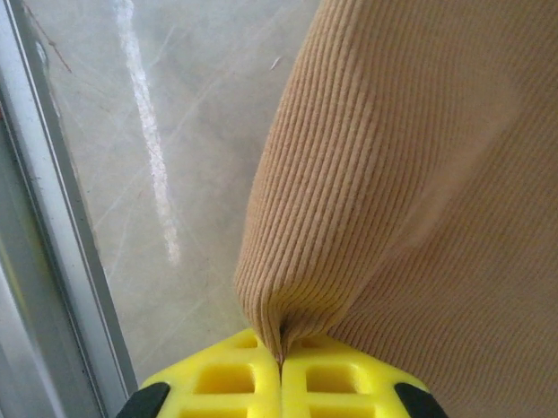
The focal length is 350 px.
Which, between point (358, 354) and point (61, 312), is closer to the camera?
point (358, 354)

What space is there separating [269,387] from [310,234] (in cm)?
2.9

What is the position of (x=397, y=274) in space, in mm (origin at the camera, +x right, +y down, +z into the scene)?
(29, 16, 85)

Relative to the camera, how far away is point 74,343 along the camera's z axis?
0.337ft

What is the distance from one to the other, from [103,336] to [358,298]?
0.074 m

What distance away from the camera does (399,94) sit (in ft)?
0.229

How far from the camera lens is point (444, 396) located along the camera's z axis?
95 mm

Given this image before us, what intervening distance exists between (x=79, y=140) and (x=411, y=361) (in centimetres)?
10.2

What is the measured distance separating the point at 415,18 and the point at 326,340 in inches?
2.76

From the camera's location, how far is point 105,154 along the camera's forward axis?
3.45 inches

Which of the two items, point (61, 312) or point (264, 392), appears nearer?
point (264, 392)

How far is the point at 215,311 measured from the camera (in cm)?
10.0

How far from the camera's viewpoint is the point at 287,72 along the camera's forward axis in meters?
0.083

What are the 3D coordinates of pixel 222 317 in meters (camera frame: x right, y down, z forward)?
(-0.016, 0.031, 0.100)

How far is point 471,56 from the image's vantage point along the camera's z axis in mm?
76

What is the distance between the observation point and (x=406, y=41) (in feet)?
0.226

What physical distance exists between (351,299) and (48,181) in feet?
0.265

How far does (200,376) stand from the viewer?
0.217 ft

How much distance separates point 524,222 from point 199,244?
8.3 cm

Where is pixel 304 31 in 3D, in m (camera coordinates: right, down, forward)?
(0.006, -0.040, 0.080)
